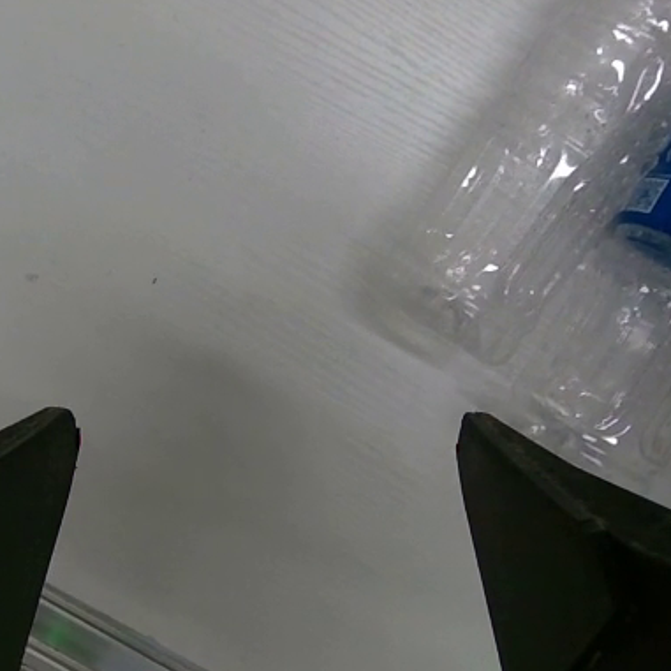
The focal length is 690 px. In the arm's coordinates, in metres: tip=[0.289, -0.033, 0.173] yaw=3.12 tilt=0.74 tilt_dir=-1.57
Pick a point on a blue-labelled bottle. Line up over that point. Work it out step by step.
Blue-labelled bottle: pixel (650, 319)
Spot straight below the gripper: (286, 332)
Gap right in the image ≈ 0.160 m
Gap up in the image ≈ 0.007 m
Image right, in the arm's axes = (cos(yaw), sin(yaw)) = (cos(3.12), sin(3.12)) = (-1.000, 0.022)
Image up, in the arm's axes = (-sin(yaw), cos(yaw)) = (-0.022, -1.000)
Move = gap right × image right + gap up × image up = 0.160 × (-1.000, 0.022) + 0.007 × (-0.022, -1.000) = (-0.160, -0.003) m
Goal = tip + move = (0.289, -0.033) + (-0.160, -0.003) = (0.129, -0.036) m
Length of the move = √((-0.160)² + (-0.003)²) = 0.160 m
Lined up to begin with (within 0.02 m)? 0.160 ≥ 0.02, so no
